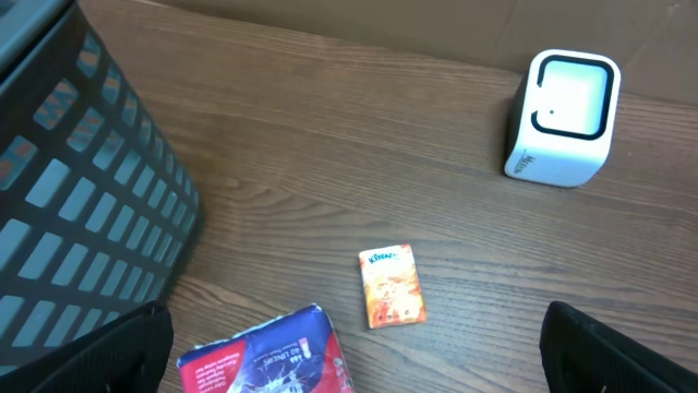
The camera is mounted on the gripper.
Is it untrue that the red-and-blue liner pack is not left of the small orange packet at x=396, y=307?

Yes.

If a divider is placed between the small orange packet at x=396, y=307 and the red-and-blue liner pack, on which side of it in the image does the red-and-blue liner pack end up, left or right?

Left.

